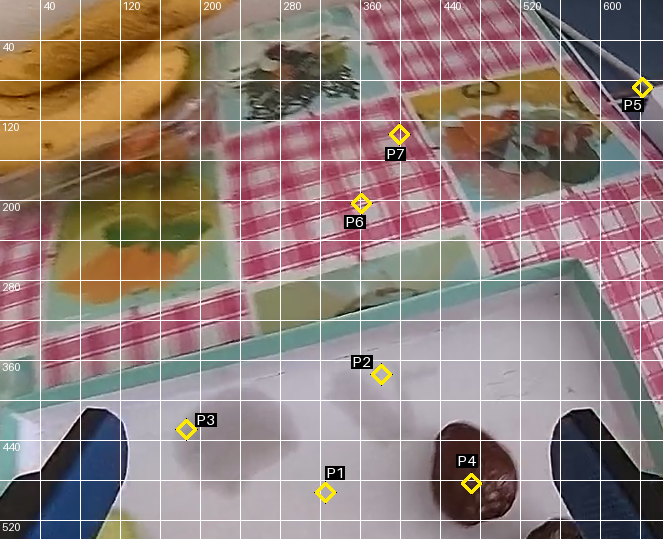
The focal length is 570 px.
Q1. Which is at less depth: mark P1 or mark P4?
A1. Pretty sure it's mark P4.

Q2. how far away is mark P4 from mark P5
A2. About 28.9 centimeters.

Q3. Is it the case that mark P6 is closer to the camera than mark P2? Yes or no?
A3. no

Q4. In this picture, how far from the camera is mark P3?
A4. Its depth is about 25.1 centimeters.

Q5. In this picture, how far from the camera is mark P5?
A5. Estimated at 32.9 centimeters.

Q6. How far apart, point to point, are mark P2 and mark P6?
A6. Somewhere around 9.7 centimeters.

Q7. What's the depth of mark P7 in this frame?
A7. Close to 33.6 centimeters.

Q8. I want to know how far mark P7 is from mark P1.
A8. ~21.1 centimeters

